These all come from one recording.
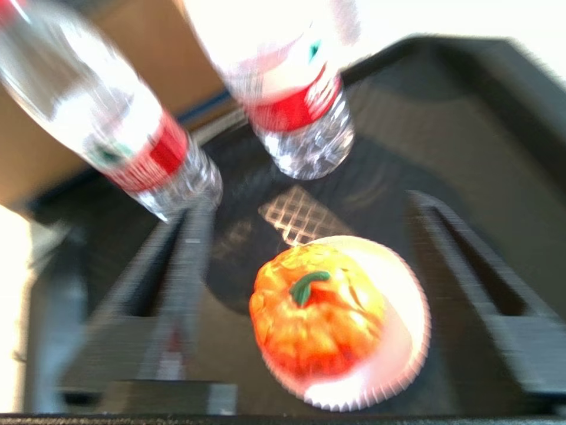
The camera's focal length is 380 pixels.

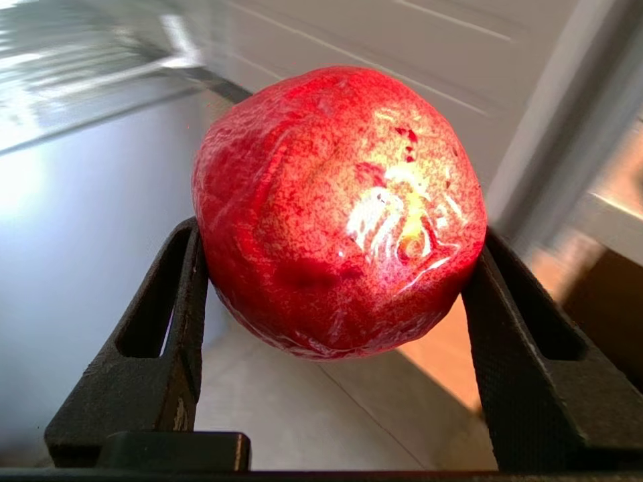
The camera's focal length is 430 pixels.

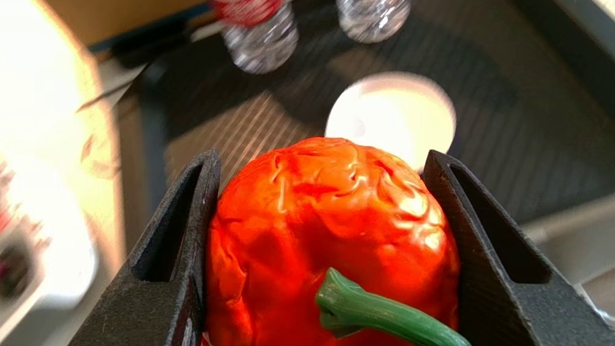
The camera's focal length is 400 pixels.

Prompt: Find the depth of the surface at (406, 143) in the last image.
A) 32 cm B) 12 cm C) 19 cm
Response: A)

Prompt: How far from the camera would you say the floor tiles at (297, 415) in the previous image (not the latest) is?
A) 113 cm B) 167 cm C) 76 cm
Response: A)

